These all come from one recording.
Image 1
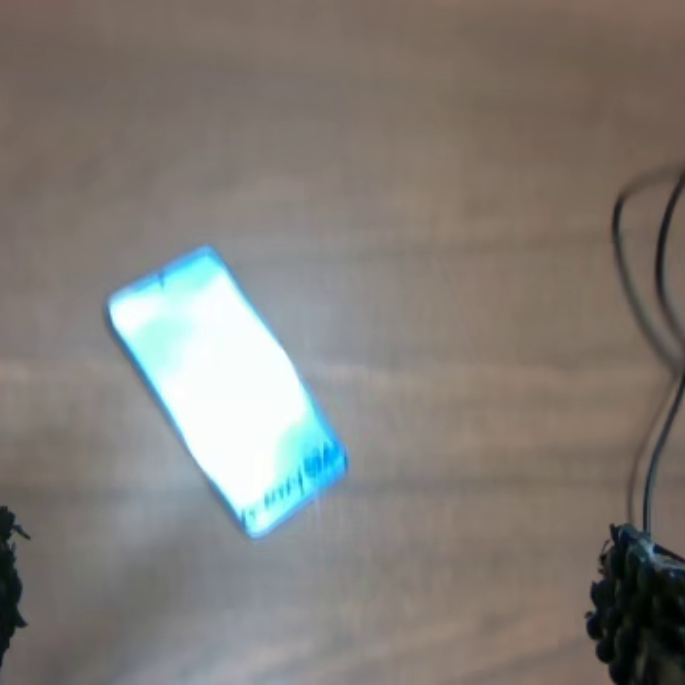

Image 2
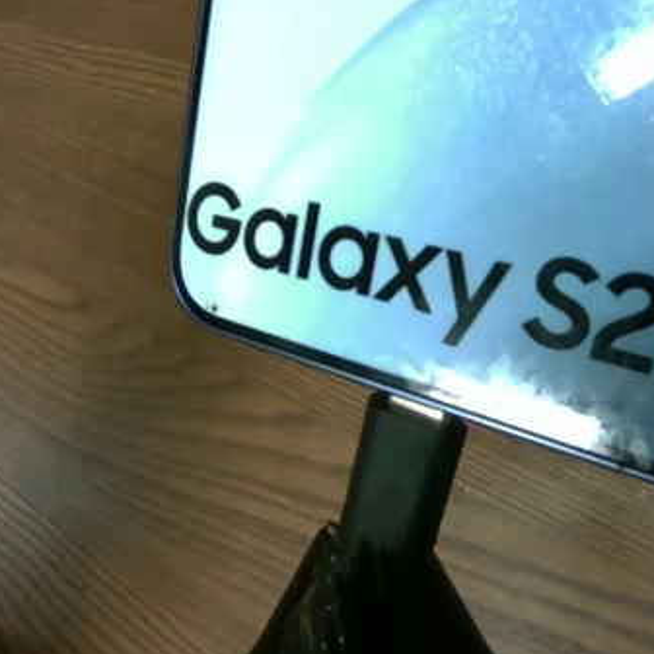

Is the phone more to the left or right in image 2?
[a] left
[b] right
[b] right
